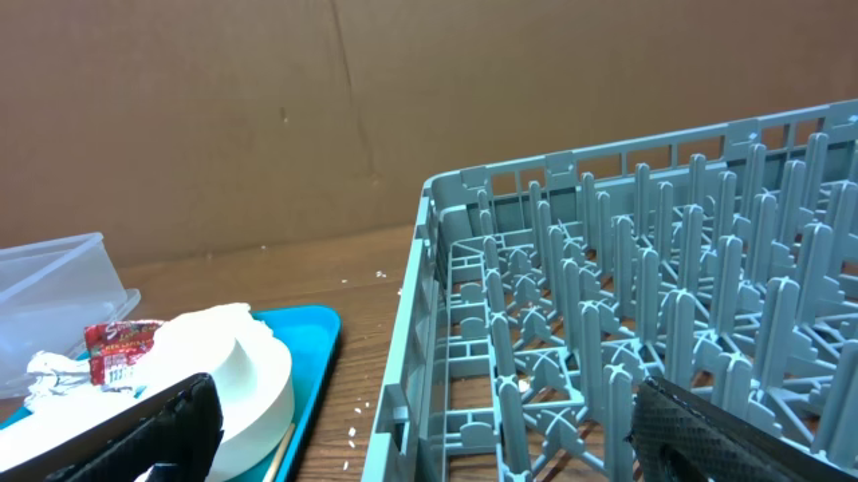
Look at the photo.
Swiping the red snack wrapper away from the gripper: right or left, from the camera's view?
left

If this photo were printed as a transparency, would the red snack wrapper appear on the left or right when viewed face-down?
right

